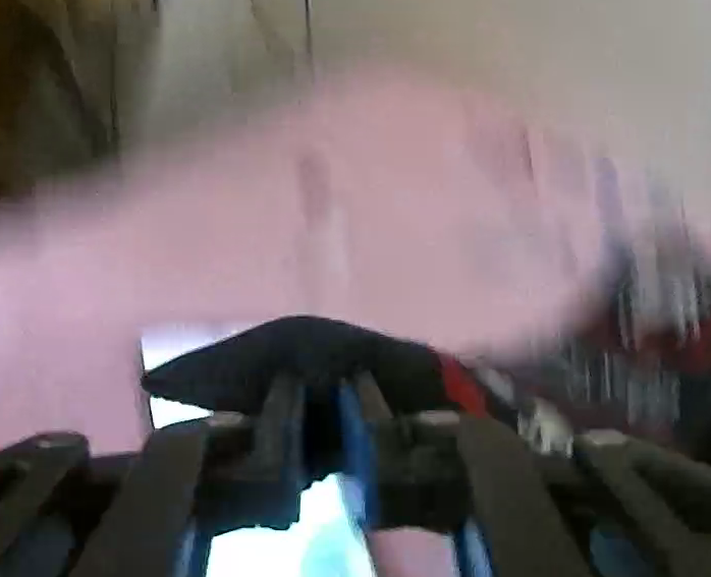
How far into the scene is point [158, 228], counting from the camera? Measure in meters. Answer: 0.395 m.
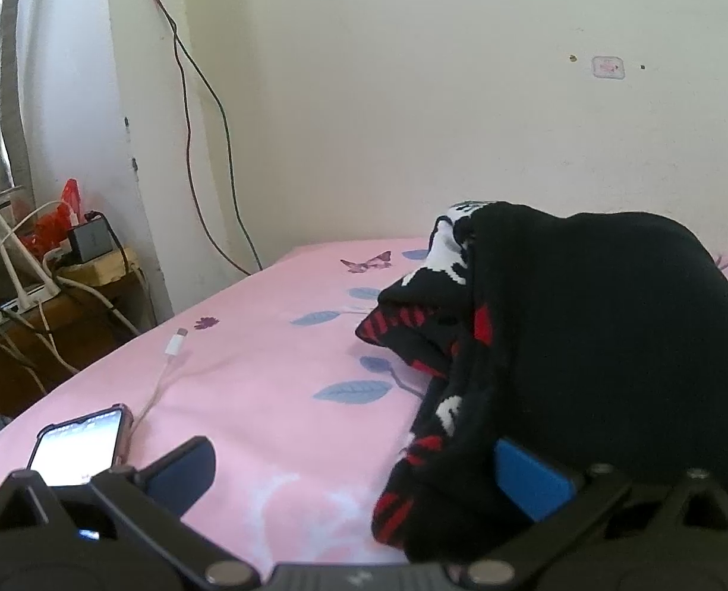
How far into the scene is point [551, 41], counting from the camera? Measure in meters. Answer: 0.389 m.
